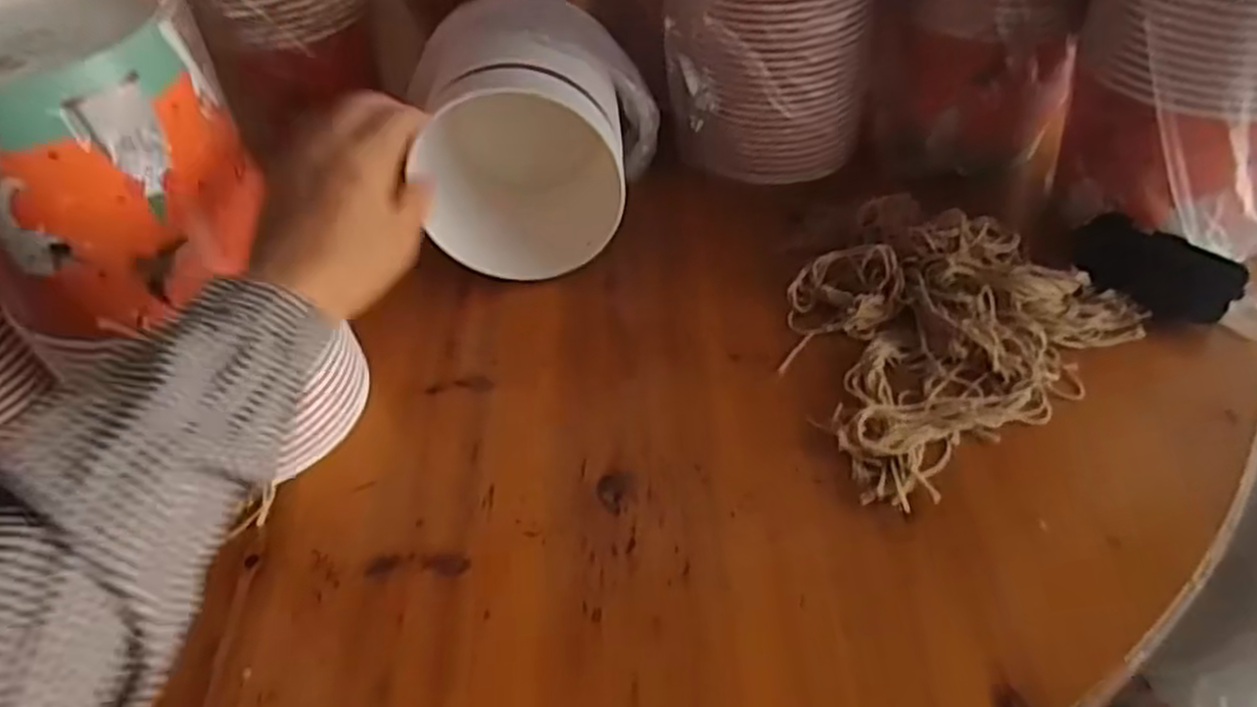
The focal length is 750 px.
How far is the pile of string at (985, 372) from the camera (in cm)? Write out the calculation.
Opposite edges: (860, 500), (1138, 306)
Physical size: about 24.3 cm
Apparent size = sqrt((1138 - 860)^2 + (500 - 306)^2) = 339 px
Distance = focal length * physical size / apparent size = 750 * 24.3 / 339 = 53.8 cm
